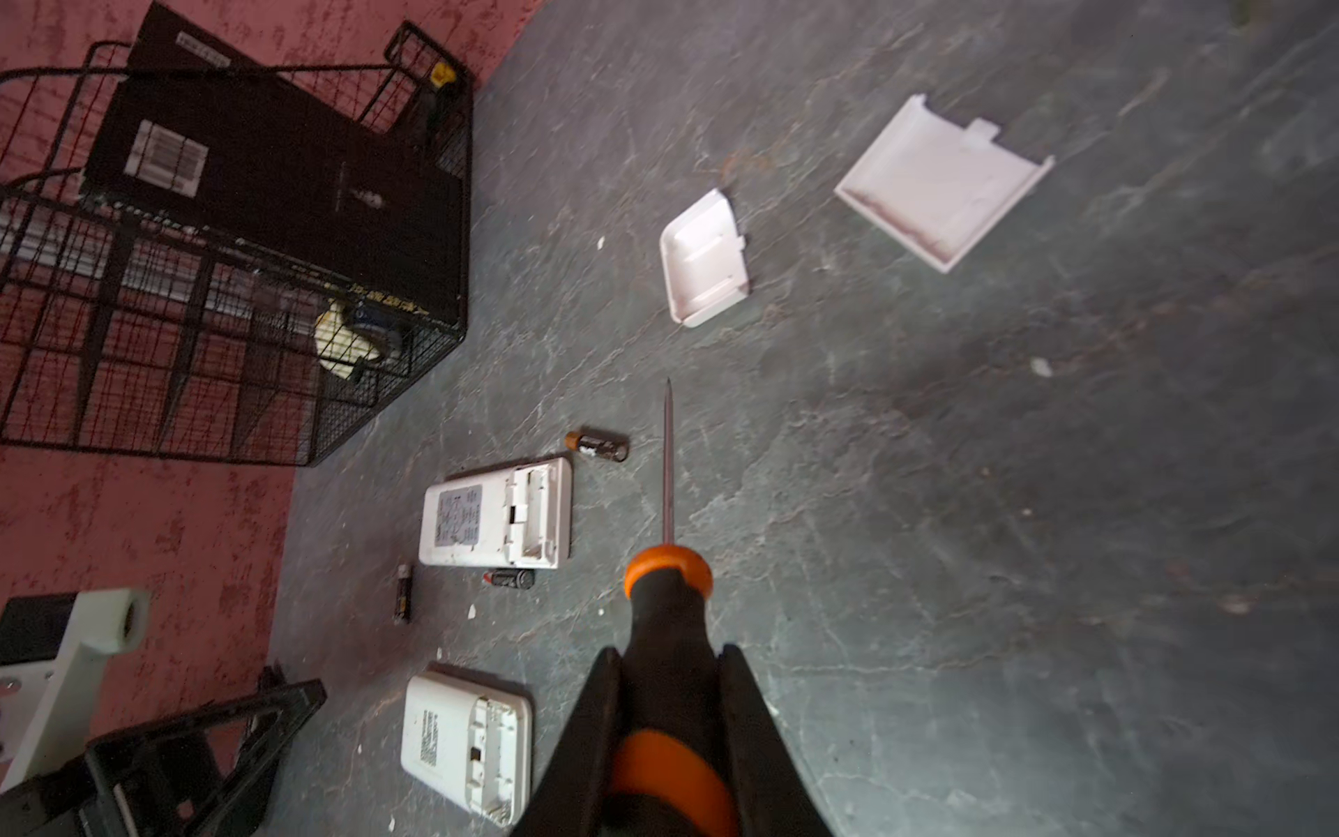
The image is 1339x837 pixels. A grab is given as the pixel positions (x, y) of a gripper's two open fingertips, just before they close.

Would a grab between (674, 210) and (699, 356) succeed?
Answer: Yes

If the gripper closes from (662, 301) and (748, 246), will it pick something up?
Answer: Yes

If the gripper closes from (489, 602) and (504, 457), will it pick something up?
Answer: Yes

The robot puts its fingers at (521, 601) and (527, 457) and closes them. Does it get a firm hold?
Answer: Yes

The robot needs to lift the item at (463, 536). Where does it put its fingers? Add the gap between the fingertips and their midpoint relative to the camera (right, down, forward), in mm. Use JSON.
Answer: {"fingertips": [[489, 602], [498, 459]], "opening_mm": 85, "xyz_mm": [-109, 74, 306]}

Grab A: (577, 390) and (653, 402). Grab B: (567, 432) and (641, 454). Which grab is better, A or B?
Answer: B

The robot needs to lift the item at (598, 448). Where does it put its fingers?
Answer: [[593, 477], [606, 418]]

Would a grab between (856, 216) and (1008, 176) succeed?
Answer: No

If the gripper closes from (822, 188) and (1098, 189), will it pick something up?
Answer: Yes

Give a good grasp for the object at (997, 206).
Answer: [[865, 262], [990, 124]]

